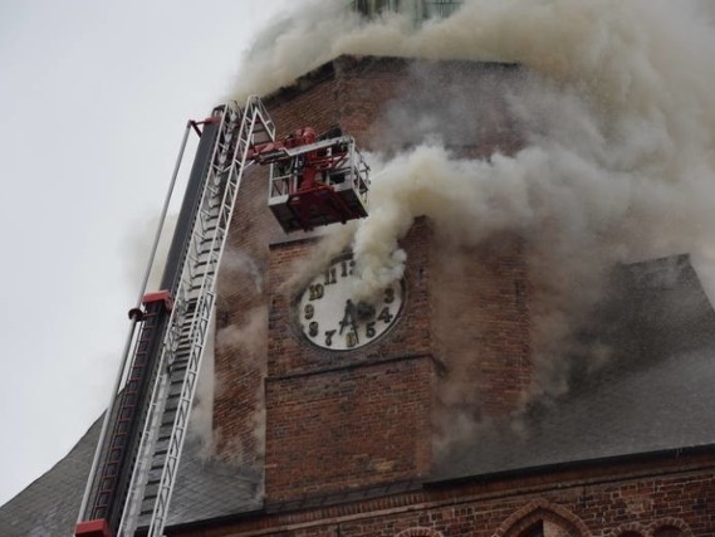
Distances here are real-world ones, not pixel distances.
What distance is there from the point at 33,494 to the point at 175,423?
6055 millimetres

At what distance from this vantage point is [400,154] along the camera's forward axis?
39.8m

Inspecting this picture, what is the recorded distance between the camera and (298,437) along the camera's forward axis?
122 ft

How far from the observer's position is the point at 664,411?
1395 inches

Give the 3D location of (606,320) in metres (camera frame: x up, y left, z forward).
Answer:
(-0.80, -3.89, 38.43)

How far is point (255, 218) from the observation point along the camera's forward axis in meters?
40.9

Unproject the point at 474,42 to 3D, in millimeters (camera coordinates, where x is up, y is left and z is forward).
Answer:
(3729, -1927, 40560)

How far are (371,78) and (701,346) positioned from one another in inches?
296

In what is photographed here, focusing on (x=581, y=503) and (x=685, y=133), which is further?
(x=685, y=133)

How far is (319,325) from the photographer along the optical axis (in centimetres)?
3834

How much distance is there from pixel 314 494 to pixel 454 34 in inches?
339

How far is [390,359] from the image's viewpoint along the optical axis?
37312mm

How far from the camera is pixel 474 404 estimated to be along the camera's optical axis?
1466 inches

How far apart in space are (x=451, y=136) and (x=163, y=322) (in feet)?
21.2

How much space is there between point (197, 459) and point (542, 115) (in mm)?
7928

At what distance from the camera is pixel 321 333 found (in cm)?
3825

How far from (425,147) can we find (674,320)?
16.1 feet

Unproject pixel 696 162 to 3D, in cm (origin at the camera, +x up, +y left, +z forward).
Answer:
(178, -571, 4143)

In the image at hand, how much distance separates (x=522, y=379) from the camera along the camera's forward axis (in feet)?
123
